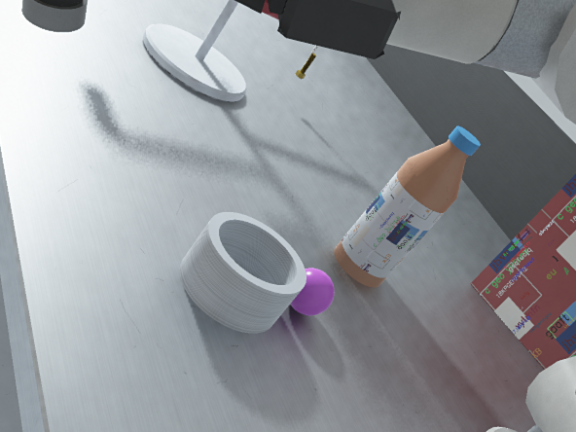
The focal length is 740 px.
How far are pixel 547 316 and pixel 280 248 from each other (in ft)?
1.372

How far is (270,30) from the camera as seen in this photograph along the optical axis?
131.7cm

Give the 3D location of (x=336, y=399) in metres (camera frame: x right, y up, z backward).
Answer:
(0.039, -0.151, -0.599)

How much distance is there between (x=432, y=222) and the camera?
75.2 centimetres

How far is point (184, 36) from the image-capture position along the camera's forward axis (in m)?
0.998

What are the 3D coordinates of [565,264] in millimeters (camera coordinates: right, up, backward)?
(336, -58, -878)

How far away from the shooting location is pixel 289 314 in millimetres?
656

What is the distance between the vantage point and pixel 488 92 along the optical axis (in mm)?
1314

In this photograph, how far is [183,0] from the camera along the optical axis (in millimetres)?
1160

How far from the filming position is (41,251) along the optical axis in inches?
21.00

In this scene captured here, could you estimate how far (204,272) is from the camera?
22.91 inches

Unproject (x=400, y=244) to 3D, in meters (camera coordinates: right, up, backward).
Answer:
(0.116, -0.030, -0.757)

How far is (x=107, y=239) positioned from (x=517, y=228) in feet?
2.648

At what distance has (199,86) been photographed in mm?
911
